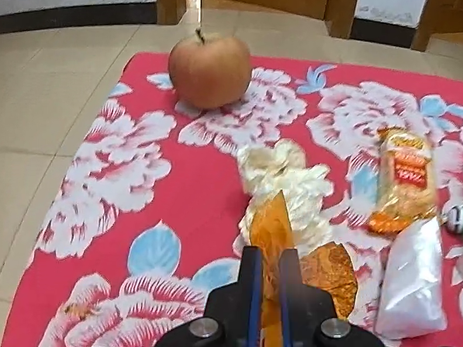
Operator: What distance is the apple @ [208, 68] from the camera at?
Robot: 26.6 cm.
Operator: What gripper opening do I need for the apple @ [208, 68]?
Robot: 6.8 cm.
